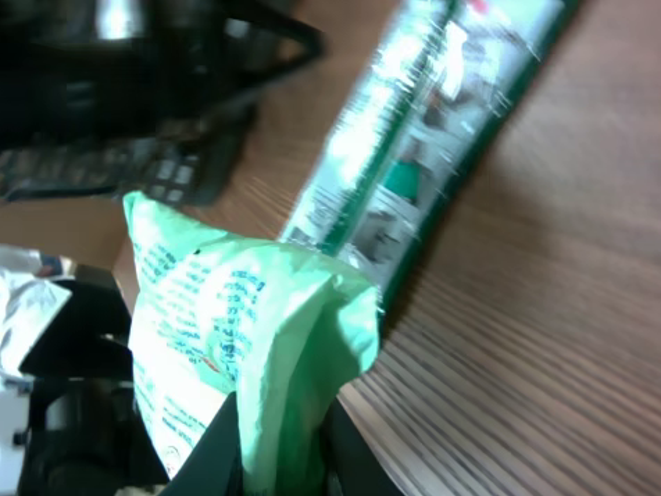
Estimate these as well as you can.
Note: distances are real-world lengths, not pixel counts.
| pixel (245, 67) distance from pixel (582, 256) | 19 cm |
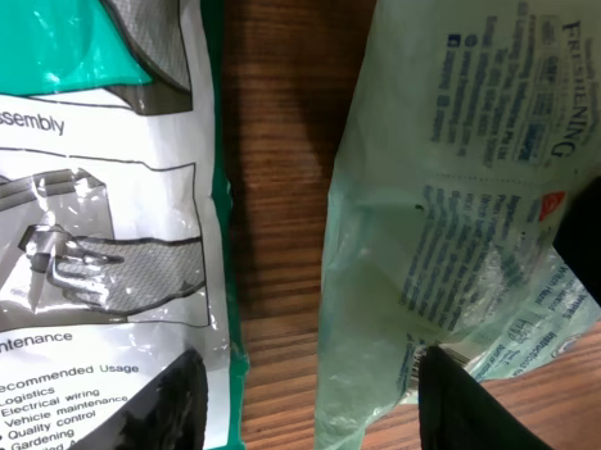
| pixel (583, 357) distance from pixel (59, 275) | 23 cm |
